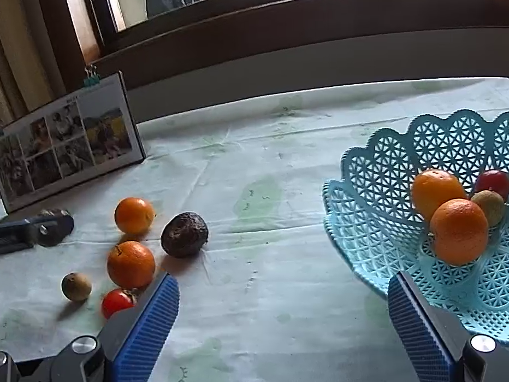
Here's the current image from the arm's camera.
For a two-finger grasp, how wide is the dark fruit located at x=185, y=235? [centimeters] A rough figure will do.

4 centimeters

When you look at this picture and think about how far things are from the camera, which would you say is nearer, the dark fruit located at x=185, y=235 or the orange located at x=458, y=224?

The orange

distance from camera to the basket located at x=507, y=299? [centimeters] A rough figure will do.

15 centimeters

